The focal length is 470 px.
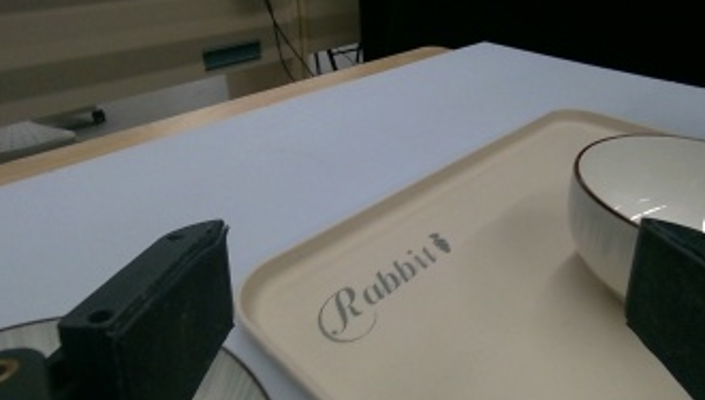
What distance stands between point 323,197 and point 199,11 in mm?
1279

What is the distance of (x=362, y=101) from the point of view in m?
0.497

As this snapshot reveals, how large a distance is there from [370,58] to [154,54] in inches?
25.58

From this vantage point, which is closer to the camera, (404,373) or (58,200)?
(404,373)

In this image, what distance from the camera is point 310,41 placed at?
1.688 metres

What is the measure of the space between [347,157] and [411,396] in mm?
231

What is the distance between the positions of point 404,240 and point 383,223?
0.022 metres

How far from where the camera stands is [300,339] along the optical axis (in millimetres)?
218

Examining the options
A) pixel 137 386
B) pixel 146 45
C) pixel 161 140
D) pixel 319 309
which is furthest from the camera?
pixel 146 45

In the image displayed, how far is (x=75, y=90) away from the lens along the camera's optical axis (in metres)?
1.284

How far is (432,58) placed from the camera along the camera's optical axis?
2.073ft

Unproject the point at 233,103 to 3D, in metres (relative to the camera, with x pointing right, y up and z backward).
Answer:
(-0.137, 0.111, -0.551)

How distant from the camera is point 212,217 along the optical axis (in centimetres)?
31.3

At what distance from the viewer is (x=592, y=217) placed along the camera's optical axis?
20.0cm

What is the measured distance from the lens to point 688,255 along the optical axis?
0.073 metres

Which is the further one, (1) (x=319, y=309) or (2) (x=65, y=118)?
(2) (x=65, y=118)

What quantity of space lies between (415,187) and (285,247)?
0.099 m

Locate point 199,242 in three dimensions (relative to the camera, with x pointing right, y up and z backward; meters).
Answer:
(-0.027, -0.008, -0.083)

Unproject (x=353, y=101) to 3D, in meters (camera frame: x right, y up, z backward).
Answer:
(0.002, 0.104, -0.497)

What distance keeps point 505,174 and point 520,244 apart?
8.9cm

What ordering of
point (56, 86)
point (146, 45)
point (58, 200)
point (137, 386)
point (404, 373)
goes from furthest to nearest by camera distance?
point (146, 45), point (56, 86), point (58, 200), point (404, 373), point (137, 386)

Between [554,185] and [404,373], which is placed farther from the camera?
[554,185]

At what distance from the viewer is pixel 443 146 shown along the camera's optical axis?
1.307ft
